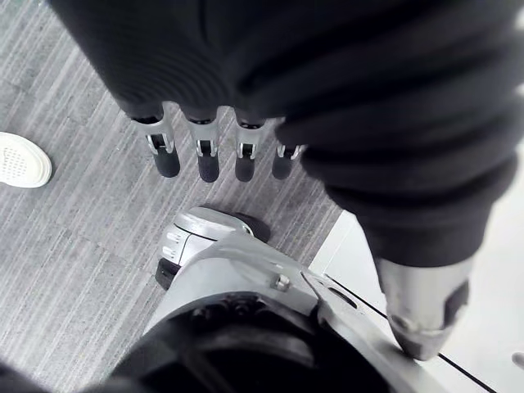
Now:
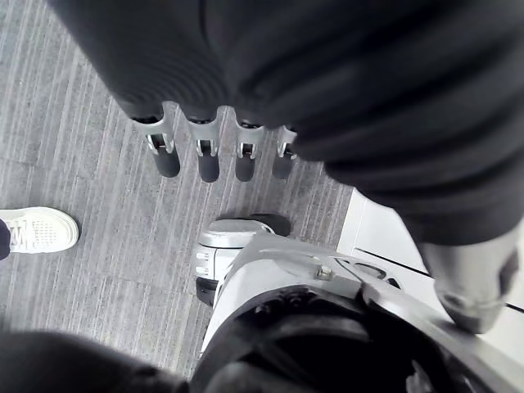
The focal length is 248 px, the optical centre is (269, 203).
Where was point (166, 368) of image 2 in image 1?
[98, 341]
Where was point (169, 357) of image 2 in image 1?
[107, 331]
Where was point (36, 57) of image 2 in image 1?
out of view
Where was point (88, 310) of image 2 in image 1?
[34, 258]
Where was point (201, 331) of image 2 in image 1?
[148, 313]
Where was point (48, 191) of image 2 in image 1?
[32, 122]
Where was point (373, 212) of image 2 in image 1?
[352, 245]
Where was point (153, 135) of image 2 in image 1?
on the gripper
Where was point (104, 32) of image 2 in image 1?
on the gripper
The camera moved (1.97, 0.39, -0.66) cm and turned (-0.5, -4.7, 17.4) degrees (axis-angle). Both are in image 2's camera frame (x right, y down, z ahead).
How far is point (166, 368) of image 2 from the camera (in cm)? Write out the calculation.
In image 1: (98, 341)
Lens distortion: small
Corrected for the turn = (98, 341) rotated by (0.5, 4.7, -17.4) degrees = (172, 372)
Disparity in x = 172 - 166 = 6 px, too small to triangulate
Estimated depth ≈ 62.9 cm
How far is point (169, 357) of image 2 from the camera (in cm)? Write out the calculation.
In image 1: (107, 331)
Lens distortion: small
Corrected for the turn = (107, 331) rotated by (0.5, 4.7, -17.4) degrees = (177, 361)
Disparity in x = 177 - 169 = 8 px, too small to triangulate
Estimated depth ≈ 63.2 cm
